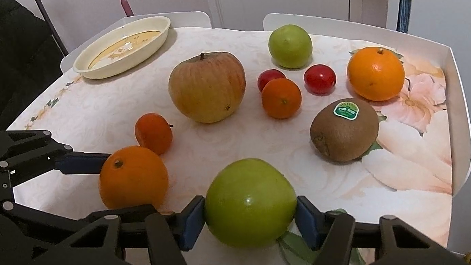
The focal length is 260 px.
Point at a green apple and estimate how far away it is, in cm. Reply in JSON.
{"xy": [249, 199], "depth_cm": 11.8}
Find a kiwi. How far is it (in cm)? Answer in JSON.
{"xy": [342, 135], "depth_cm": 17.2}
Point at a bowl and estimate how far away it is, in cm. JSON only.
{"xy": [126, 46], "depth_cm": 44.0}
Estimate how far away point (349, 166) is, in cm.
18.7
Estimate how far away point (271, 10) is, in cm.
122.7
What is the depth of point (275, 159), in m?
0.206
